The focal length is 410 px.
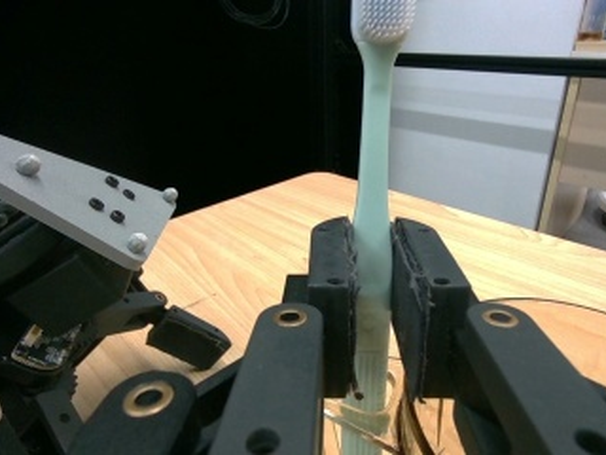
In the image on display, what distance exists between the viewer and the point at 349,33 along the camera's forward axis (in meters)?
1.41

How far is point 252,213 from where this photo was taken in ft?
1.48

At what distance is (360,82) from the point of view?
1476mm

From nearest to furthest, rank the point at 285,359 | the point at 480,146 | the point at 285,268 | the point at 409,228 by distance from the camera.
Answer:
the point at 285,359 → the point at 409,228 → the point at 285,268 → the point at 480,146

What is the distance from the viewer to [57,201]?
12.0 centimetres

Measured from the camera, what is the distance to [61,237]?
0.13 m

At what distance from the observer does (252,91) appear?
1515 mm

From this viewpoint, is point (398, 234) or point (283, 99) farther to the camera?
point (283, 99)

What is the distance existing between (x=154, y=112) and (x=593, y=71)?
119.4cm

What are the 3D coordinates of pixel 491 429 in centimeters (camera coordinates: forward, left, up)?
(6.2, -3.0, -3.2)

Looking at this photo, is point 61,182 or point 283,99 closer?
point 61,182

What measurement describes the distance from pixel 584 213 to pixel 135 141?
74.25 inches

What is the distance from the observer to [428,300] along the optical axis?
7.4 cm

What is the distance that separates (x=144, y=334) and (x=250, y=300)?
73 mm

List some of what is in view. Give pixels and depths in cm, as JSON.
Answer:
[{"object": "pale green toothbrush", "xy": [374, 143], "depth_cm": 9.6}]

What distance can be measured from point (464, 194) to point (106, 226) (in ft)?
5.09

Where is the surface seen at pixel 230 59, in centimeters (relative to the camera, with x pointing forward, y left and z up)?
(142.3, 24.5, 57.2)

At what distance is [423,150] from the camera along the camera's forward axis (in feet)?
5.20
